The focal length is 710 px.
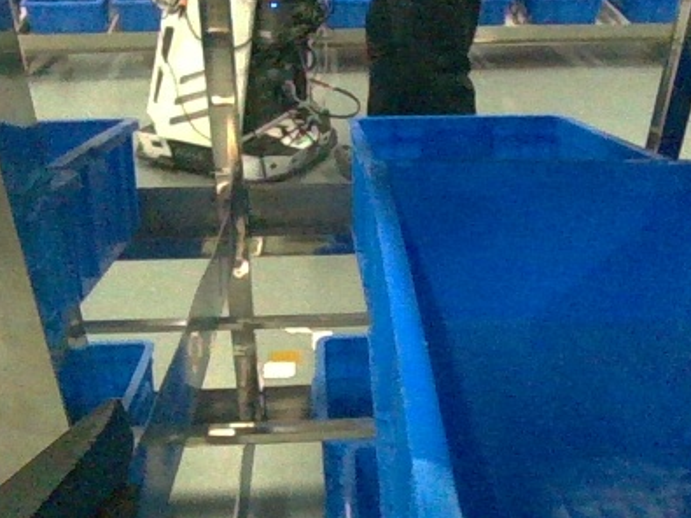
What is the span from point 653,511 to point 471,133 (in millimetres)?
658

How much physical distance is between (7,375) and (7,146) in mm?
89

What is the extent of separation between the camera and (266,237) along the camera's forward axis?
1051mm

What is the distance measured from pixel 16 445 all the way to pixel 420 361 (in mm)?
169

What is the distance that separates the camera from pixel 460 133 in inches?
40.00

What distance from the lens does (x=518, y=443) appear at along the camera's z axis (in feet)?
1.701

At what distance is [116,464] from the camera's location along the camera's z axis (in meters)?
0.095

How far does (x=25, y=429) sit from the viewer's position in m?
0.281

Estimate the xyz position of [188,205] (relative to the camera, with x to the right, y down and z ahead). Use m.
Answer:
(-0.223, -0.076, 1.014)

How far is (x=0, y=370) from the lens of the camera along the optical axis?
0.266 m

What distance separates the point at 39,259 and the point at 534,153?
867 millimetres

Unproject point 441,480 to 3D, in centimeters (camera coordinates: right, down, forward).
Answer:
(3.3, 7.6, 24.3)

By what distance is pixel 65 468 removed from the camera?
0.082 metres

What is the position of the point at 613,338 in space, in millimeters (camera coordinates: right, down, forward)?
(244, 73, 641)

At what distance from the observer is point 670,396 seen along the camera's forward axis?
567 mm

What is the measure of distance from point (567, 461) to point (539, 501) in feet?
0.162

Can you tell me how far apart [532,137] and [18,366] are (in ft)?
2.856

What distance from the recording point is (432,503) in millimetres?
233
